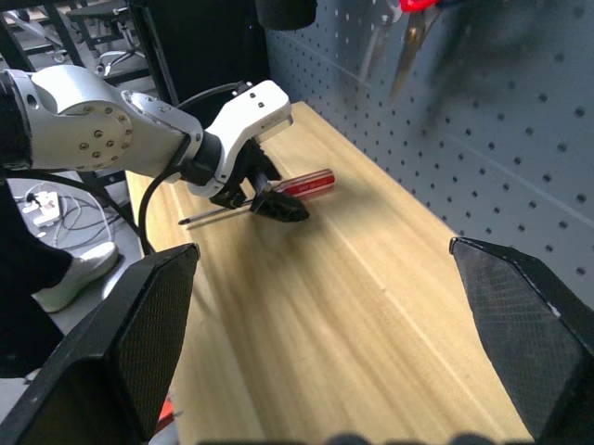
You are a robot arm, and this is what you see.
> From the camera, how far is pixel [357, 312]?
Roughly 31.5 centimetres
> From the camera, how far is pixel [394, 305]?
Roughly 31.6 centimetres
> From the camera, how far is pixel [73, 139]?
Roughly 24.4 centimetres
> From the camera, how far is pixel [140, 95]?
Roughly 29.2 centimetres
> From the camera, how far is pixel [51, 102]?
Roughly 22.9 centimetres
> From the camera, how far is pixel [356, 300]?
Roughly 32.5 centimetres
